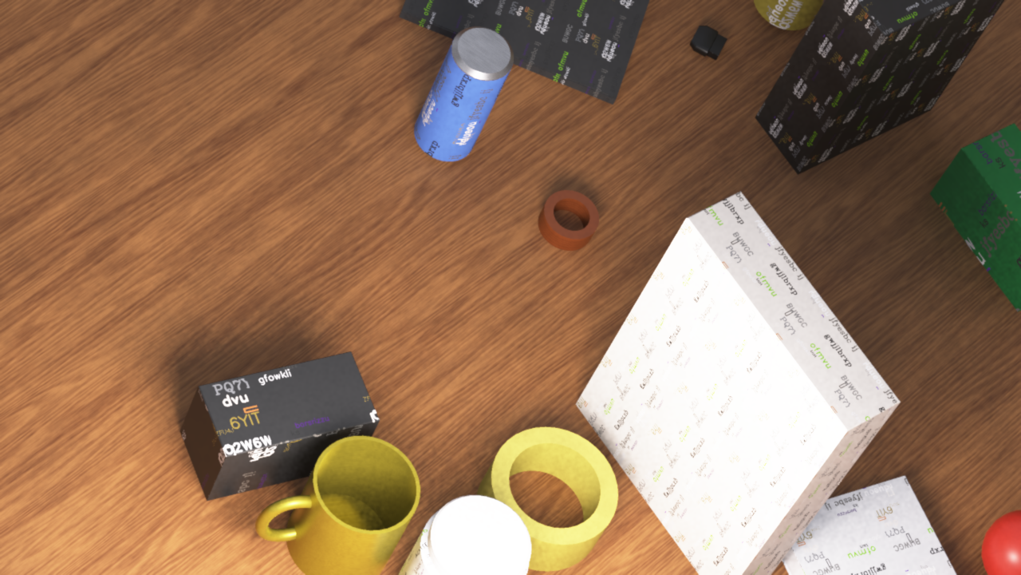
Operator: What is the distance between the spot at <449, 333> and the mug at <348, 509>, measured point to point?
Robot: 0.6 feet
Operator: So how far away from us is the mug at <348, 509> in this picture?
Robot: 9.4 feet
Operator: Distance of the plug at <707, 41> from the lens?
Robot: 10.4 feet
Operator: Estimate the distance from the camera to the spot at <569, 239>.
Robot: 9.9 feet
Operator: I need to know: is the can at <463, 93> over 20 feet from the camera? Write 1 for yes and 0 for no.
Robot: 0
Operator: Does the box at <274, 423> fall at a range of less than 4 feet from the camera? Write 1 for yes and 0 for no.
Robot: 0
